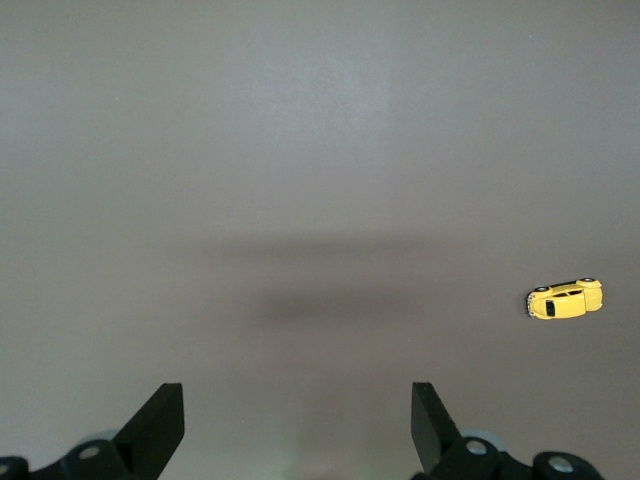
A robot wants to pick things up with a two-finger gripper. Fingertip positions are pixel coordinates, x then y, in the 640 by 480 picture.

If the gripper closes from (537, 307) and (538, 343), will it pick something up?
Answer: No

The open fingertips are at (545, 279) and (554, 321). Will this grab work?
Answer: Yes

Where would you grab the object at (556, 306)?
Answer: [[558, 272], [561, 323]]

